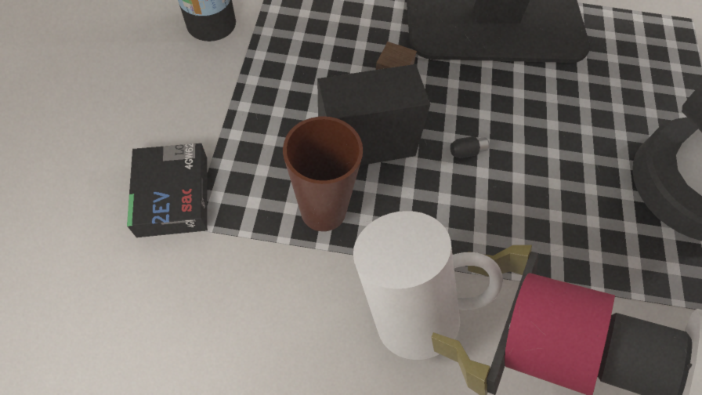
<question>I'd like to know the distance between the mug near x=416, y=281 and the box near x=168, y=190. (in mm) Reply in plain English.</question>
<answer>Close to 266 mm.</answer>
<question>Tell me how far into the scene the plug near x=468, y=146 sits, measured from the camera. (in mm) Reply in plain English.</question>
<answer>Close to 547 mm.</answer>
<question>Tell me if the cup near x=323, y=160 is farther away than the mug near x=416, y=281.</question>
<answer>Yes</answer>
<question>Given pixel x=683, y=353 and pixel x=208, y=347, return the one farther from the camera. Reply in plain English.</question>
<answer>Pixel x=208, y=347, by depth.</answer>
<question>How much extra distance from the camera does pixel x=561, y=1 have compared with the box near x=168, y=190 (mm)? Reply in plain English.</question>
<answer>It's 169 mm deeper.</answer>
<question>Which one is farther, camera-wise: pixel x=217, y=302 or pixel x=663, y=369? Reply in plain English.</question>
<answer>Looks like pixel x=217, y=302.</answer>
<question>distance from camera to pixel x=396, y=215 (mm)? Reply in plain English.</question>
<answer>The depth is 408 mm.</answer>
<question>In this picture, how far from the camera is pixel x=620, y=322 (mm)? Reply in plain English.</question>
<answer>341 mm from the camera.</answer>
